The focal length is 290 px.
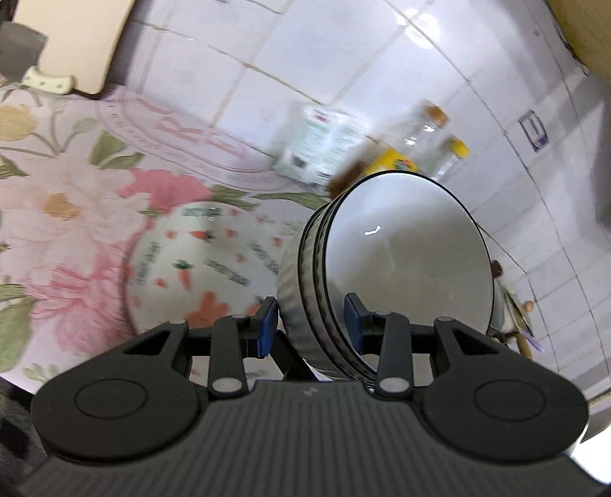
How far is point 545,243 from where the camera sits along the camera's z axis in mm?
778

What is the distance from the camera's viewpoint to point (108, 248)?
25.0 cm

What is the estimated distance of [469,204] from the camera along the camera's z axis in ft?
2.059

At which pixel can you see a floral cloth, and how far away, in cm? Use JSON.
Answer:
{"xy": [76, 198], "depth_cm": 24.6}

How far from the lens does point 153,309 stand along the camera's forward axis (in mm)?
224

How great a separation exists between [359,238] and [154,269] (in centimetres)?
19.2

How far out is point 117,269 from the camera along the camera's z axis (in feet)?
0.810

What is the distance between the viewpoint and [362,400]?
55mm

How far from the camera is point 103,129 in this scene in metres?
0.309

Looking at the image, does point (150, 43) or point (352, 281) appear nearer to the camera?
point (352, 281)

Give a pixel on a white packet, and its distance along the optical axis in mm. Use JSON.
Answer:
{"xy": [321, 150], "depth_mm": 463}

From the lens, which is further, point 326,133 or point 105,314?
point 326,133

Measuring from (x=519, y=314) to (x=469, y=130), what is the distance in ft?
2.045

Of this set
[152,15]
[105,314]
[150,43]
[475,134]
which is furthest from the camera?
[475,134]

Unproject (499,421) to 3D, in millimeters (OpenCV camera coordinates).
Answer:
(40, 39, 40)

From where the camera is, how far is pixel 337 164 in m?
0.492

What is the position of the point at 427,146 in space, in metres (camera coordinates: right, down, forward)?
(0.230, -0.173, 0.500)

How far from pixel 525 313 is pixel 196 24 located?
1112mm

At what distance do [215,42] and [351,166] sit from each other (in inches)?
12.98
